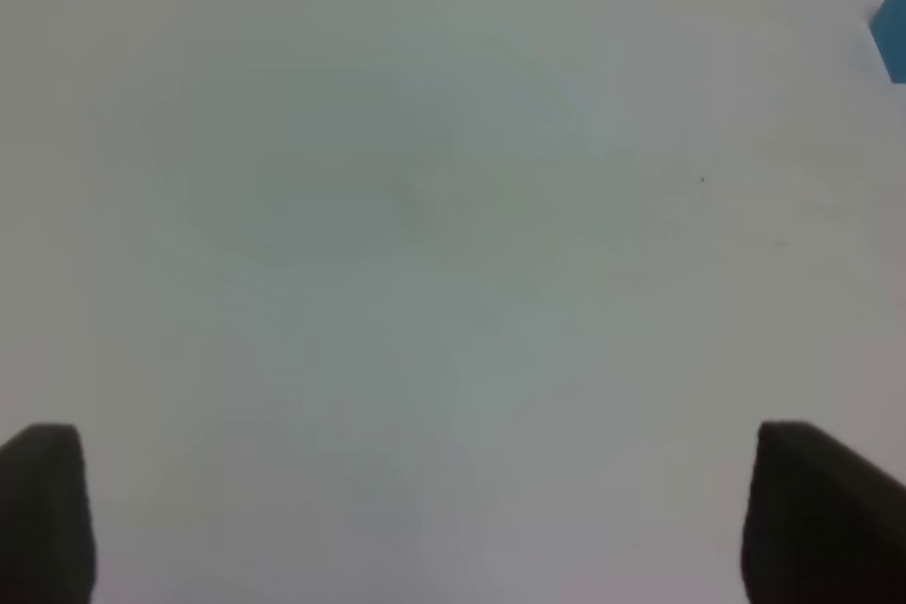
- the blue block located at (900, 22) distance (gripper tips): 43.6 cm.
